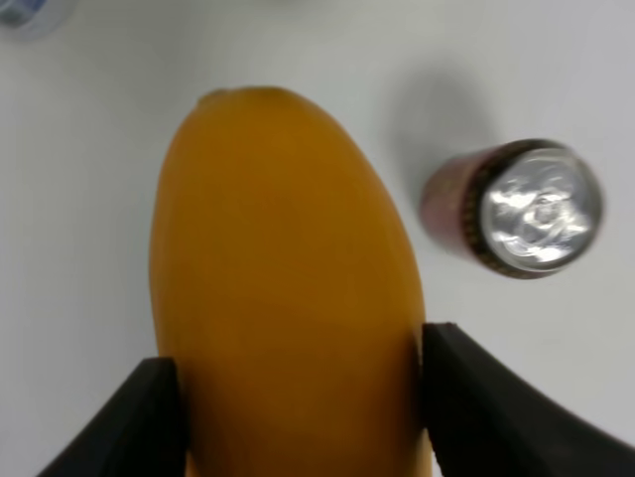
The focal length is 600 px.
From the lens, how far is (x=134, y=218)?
34.8 centimetres

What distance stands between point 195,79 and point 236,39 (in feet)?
0.108

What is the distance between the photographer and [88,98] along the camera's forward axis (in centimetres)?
34.4

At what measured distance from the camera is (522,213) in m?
0.266

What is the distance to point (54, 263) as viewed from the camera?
349 mm

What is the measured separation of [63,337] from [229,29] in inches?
7.95

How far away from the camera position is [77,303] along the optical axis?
1.147 feet

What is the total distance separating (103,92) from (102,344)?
0.474ft

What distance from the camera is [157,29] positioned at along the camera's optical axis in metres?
0.343

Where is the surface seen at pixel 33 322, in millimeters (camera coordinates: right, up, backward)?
(-162, -46, -348)

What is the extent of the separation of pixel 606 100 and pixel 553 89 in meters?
0.032

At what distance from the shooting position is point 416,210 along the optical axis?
1.157 feet

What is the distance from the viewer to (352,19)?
0.349m

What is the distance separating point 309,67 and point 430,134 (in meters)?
0.081

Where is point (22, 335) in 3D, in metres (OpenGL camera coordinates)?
(-0.169, -0.053, -0.347)

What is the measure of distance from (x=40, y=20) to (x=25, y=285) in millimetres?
146

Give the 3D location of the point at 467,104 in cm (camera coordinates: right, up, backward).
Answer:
(8.9, 8.0, -35.1)

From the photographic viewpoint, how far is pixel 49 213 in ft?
1.140
